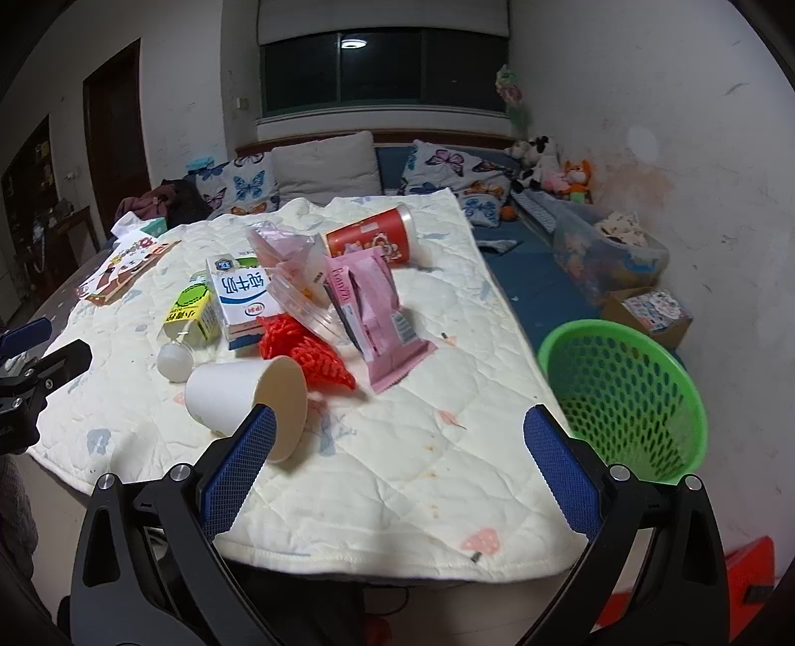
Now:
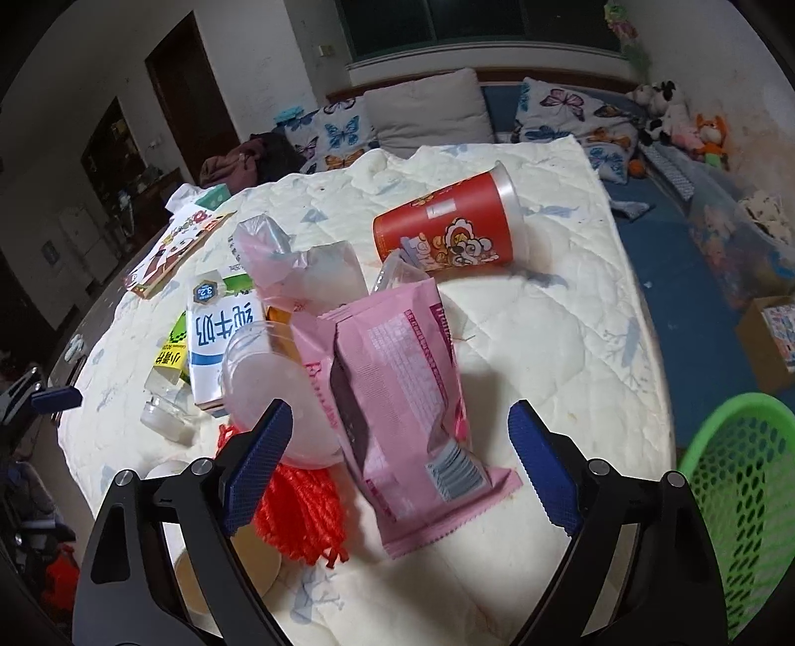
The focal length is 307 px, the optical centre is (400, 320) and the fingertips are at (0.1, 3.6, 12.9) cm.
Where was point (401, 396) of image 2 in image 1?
[376, 284]
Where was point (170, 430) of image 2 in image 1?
[185, 365]
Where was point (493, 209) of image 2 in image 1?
[399, 228]
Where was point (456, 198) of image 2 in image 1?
[377, 222]
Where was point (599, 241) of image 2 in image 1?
[463, 249]
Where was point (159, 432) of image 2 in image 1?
[166, 374]
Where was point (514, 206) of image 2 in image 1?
[411, 227]
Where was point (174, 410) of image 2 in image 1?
[189, 350]
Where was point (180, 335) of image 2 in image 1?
[191, 300]
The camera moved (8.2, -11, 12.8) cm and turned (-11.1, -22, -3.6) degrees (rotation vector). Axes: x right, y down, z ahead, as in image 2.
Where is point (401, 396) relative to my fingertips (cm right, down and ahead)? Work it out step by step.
Same point in image 1: (376, 284)
Lens distortion: small
Without the rotation = (376, 284) rotated by (11.1, 22, 3.6) degrees = (504, 220)
Parallax in y = 220 - 396 = -176 px
Pixels from centre = 220 - 320 = -100 px
Depth = (focal length * move down - pixels from centre * move ahead) / parallax = (307 * (-11) - (-100) * 12.8) / (-176) = (-3377 - (-1280)) / (-176) = -2097 / (-176) = 11.9 cm
Right of the camera = (x - centre x) * depth / focal length = (401 - 400) * 11.9 / 307 = 0.0 cm
Down from the camera = (y - centre y) * depth / focal length = (396 - 320) * 11.9 / 307 = 2.9 cm
Offset = (right, down, depth) - fingertips = (0.0, 2.9, 11.9) - (0.1, 3.6, 12.9) = (-0.1, -0.7, -1.0) cm
Between the fingers? yes
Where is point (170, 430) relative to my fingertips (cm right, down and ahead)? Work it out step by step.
Same point in image 1: (185, 365)
Lens distortion: too large to triangulate
Depth: about 18.6 cm
Right of the camera: about -18.7 cm
Down from the camera: about 8.9 cm
Offset = (right, down, depth) - fingertips = (-18.7, 8.9, 18.6) - (0.1, 3.6, 12.9) = (-18.8, 5.3, 5.7) cm
Between the fingers? no
